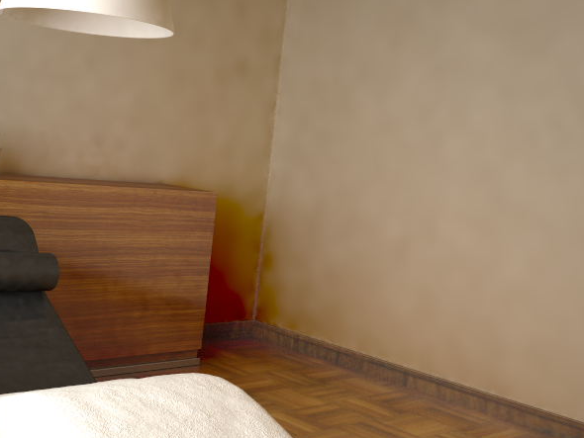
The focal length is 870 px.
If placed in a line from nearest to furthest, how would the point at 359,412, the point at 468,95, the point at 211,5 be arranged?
the point at 359,412 → the point at 468,95 → the point at 211,5

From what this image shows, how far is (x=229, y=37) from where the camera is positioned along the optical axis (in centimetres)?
495

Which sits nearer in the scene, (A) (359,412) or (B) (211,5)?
(A) (359,412)

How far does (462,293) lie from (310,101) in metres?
1.47

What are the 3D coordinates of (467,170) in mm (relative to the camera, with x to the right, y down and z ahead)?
(866, -242, 4369)

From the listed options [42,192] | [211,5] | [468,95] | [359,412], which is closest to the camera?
[42,192]

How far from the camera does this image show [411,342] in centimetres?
458

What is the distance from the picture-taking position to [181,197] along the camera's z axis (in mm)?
4292

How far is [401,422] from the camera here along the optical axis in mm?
3953

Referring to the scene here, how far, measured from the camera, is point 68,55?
166 inches

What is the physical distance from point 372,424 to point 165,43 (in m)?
2.24

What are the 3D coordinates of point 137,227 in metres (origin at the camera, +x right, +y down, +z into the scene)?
(-0.74, 0.04, 4.12)

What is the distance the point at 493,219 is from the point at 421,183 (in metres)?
0.46

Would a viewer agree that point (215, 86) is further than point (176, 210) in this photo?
Yes

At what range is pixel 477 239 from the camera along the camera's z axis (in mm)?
4324

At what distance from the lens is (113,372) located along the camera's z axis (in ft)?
13.6

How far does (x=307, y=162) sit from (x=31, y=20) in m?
2.91

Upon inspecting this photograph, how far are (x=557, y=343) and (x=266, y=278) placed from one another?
1.87 metres

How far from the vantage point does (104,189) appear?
396 cm

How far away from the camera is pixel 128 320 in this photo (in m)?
4.16

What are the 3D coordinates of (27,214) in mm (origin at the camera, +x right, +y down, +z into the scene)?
(-1135, -21, 3697)

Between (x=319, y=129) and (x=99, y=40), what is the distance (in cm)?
139
